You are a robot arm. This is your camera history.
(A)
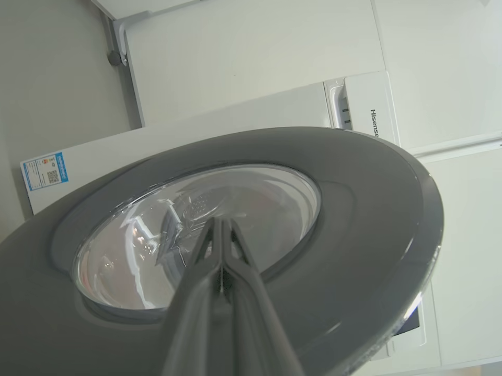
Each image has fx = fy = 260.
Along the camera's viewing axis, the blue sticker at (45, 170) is five hundred fifty-two millimetres out.
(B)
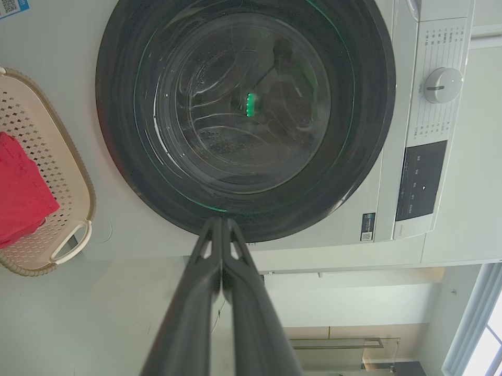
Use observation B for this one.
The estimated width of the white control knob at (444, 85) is sixty-two millimetres.
